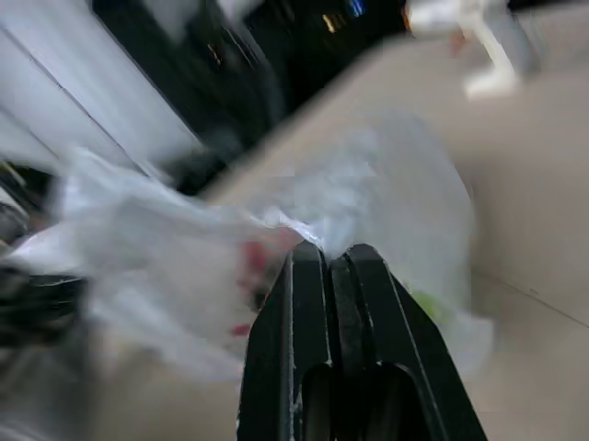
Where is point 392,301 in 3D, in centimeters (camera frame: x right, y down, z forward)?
(1.9, 1.5, 6.5)

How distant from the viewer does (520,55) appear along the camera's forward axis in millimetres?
355

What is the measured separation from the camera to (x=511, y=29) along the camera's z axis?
347 millimetres

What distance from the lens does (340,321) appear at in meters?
0.064

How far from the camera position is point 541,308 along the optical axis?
0.207 metres

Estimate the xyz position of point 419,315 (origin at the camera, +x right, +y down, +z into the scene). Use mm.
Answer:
(23, 17, 65)

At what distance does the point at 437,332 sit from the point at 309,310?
0.074ft

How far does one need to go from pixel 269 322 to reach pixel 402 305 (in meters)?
0.024

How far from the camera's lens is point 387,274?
72mm

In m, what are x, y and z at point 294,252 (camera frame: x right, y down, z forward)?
(0.001, 0.007, 0.082)

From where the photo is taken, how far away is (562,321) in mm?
195

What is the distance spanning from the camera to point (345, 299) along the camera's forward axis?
0.068 metres

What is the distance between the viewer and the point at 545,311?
20.4 cm

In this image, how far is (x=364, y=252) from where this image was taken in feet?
0.265
